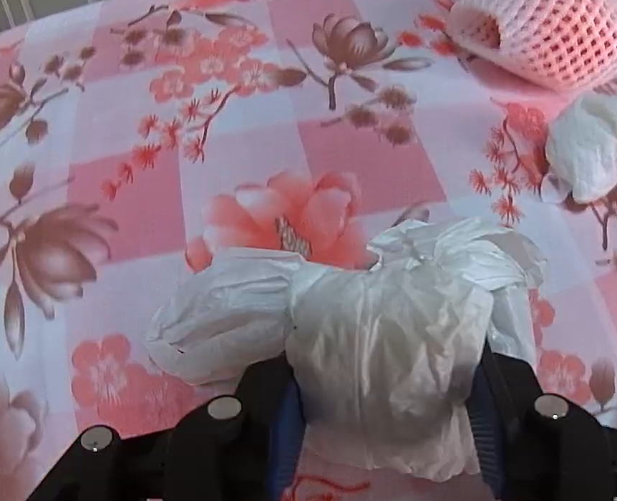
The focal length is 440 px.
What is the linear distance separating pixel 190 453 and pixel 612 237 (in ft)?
0.695

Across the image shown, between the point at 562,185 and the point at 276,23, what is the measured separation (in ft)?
0.613

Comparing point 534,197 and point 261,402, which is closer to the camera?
point 261,402

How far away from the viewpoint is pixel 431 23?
0.818 feet

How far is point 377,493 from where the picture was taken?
0.447 feet

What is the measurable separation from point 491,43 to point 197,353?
0.671ft

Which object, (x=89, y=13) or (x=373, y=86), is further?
(x=89, y=13)

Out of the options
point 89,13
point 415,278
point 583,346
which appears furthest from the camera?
point 89,13

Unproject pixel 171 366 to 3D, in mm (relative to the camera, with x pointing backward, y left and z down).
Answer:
(-138, 46, 38)

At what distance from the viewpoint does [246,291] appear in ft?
0.426

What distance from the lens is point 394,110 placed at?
212 millimetres

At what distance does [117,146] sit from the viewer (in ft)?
0.638

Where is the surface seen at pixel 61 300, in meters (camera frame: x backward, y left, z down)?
(-0.161, 0.103, 0.022)

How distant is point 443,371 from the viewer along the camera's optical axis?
3.77 inches

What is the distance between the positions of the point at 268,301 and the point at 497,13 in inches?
7.05

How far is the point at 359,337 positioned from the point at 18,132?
0.212 meters

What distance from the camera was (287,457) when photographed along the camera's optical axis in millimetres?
84

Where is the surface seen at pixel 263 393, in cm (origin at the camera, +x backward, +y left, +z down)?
(-9.1, 1.0, 3.0)

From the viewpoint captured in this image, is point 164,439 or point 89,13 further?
point 89,13

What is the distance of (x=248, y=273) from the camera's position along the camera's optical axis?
0.133 metres

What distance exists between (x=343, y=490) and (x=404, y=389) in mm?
64

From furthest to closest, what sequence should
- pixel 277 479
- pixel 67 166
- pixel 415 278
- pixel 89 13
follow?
pixel 89 13 > pixel 67 166 > pixel 415 278 > pixel 277 479

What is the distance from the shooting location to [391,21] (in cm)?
24.7
